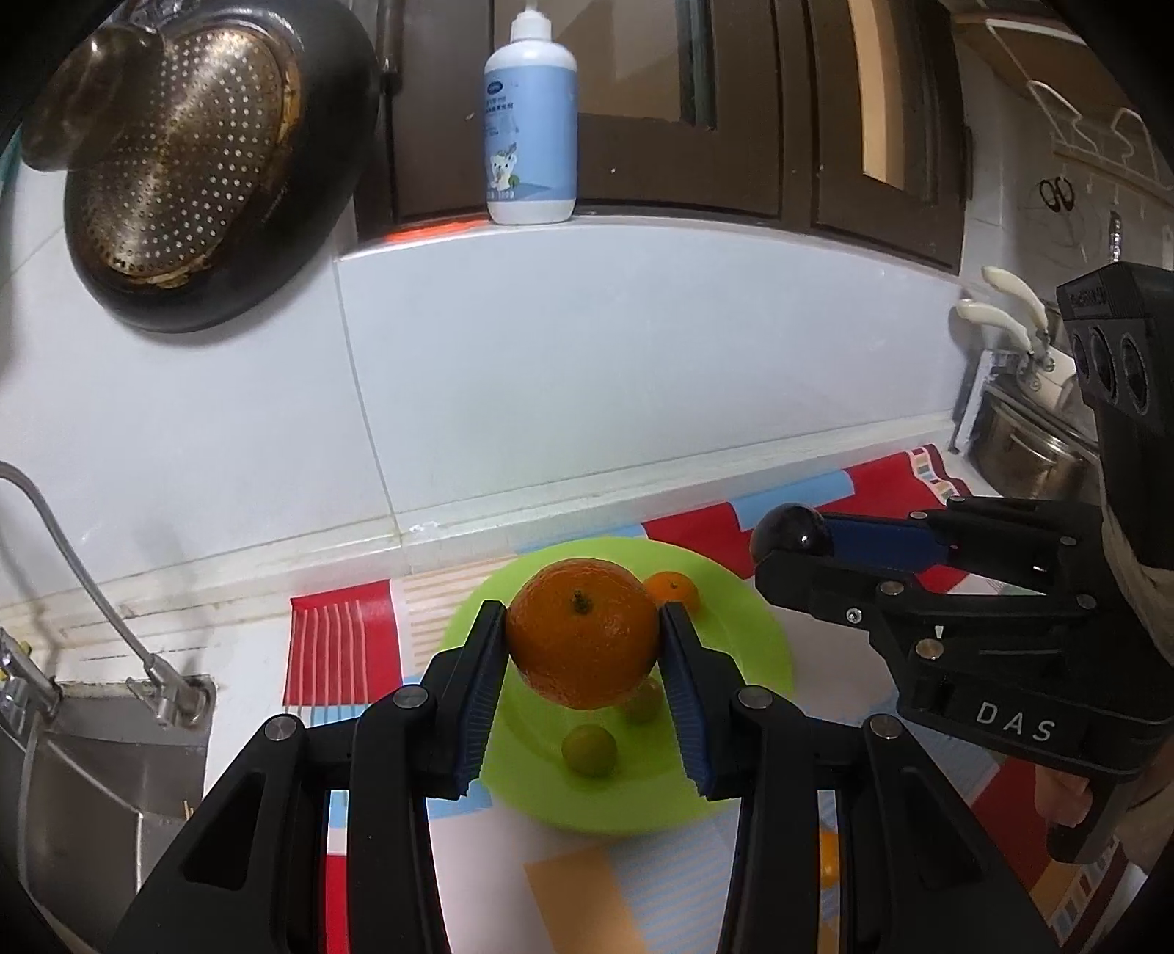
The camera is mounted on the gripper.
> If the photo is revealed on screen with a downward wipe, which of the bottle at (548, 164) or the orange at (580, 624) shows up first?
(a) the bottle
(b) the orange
a
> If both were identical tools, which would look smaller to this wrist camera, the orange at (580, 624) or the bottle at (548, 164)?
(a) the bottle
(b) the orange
a
